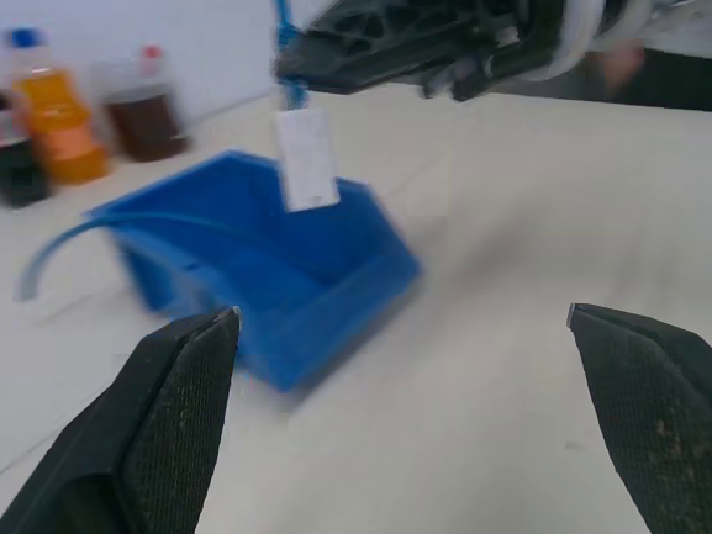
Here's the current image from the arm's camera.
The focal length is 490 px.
- Say whether the point at (x=277, y=72) is located less than 20 cm from the camera that shot this. True or false?
- True.
- Say whether the point at (x=32, y=33) is located less than 24 cm from the camera that shot this. True or false?
- False.
- Say whether the point at (x=358, y=21) is located less than 9 cm from the camera that shot this. True or false?
- False.
- Say whether the point at (x=669, y=445) is located less than 13 cm from the camera that shot this. True or false?
- True.
- Say whether the point at (x=611, y=414) is located less than 10 cm from the camera that shot this. True or false?
- True.
